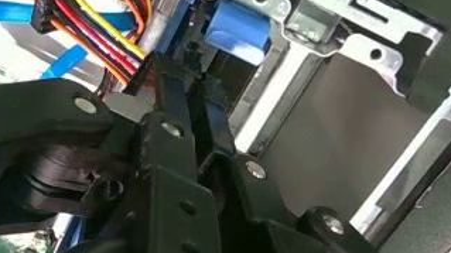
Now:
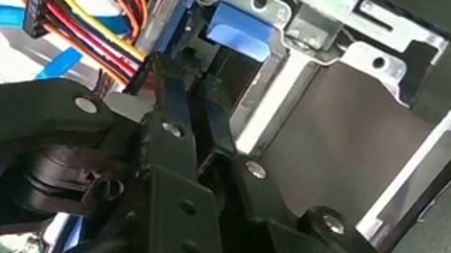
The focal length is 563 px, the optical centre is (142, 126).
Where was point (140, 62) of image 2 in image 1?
[141, 61]
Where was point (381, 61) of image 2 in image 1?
[377, 52]
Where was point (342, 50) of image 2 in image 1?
[341, 42]
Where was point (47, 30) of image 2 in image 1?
[54, 26]
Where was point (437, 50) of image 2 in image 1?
[431, 41]
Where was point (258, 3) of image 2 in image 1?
out of view
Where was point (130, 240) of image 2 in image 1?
on the gripper
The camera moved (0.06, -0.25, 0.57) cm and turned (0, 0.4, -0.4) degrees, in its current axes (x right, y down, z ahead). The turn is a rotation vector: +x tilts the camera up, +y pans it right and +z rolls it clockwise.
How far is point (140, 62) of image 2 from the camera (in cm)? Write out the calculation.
In image 1: (141, 61)
Lens distortion: small
Without the rotation = (141, 61) rotated by (0, -0.4, 0.4) degrees = (138, 61)
Disparity in x = 138 - 140 = -2 px, too small to triangulate
Depth by eye: about 15.8 cm
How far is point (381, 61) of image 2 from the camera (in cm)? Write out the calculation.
In image 1: (377, 52)
Lens distortion: small
Without the rotation = (377, 52) rotated by (0, -0.4, 0.4) degrees = (373, 54)
Disparity in x = 373 - 381 = -8 px, too small to triangulate
Depth by eye: about 14.9 cm
